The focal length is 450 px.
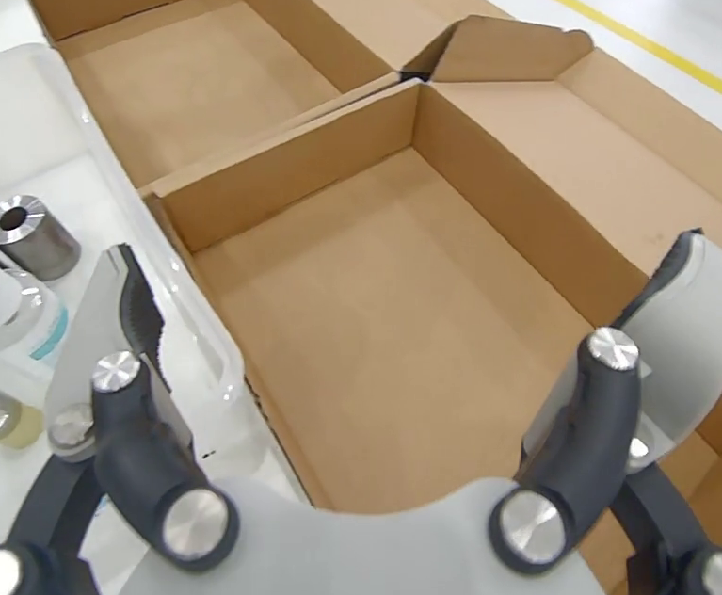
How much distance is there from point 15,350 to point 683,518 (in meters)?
0.271

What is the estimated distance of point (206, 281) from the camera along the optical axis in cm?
32.6

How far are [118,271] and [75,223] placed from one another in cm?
29.8

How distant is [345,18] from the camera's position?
37.3cm

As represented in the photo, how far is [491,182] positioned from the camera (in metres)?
0.329

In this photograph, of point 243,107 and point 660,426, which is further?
point 243,107

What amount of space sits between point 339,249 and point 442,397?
12.8cm

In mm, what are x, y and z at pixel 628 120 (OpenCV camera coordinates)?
(269, -174, 412)

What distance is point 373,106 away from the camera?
321 millimetres

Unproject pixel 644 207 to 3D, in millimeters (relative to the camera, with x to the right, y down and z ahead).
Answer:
(208, -64, 311)

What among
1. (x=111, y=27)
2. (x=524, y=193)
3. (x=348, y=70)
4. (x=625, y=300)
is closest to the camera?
(x=625, y=300)

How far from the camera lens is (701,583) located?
0.069m

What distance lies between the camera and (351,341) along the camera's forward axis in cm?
31.0

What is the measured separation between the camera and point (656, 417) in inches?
3.45

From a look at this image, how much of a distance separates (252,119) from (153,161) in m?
0.092

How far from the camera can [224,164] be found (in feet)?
0.949

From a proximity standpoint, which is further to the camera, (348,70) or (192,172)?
(348,70)

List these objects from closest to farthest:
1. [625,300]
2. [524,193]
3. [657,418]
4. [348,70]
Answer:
[657,418] < [625,300] < [524,193] < [348,70]

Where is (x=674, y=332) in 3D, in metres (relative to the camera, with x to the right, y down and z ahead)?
(0.060, 0.007, 0.084)

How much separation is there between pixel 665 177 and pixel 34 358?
18.64 inches

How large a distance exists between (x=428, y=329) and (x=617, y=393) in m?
0.236

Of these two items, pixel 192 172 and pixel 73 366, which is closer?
pixel 73 366

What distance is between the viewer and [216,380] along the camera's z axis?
0.992 feet
